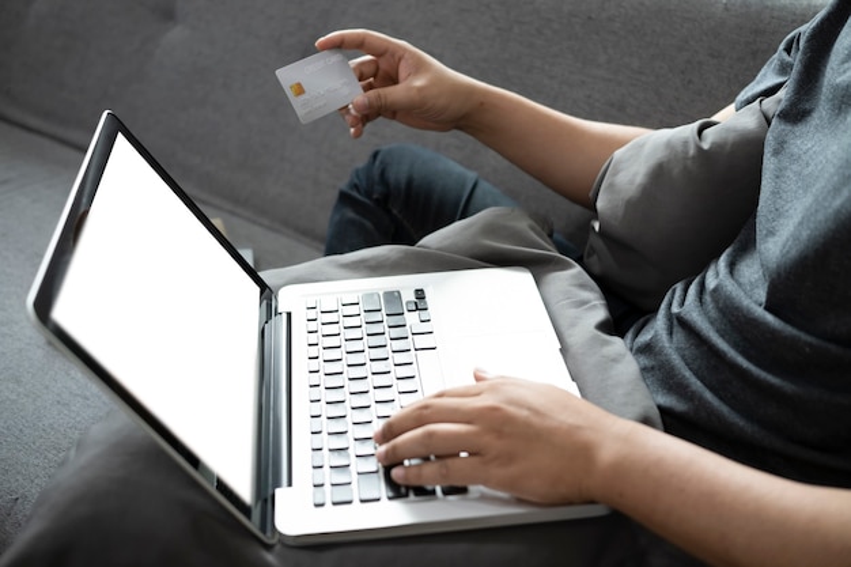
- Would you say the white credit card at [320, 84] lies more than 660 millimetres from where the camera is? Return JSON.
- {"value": true}
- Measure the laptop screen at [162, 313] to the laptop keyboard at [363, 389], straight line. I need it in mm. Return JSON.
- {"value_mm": 182}
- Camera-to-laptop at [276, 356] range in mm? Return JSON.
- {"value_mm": 1077}
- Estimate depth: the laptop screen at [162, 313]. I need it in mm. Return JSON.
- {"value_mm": 956}
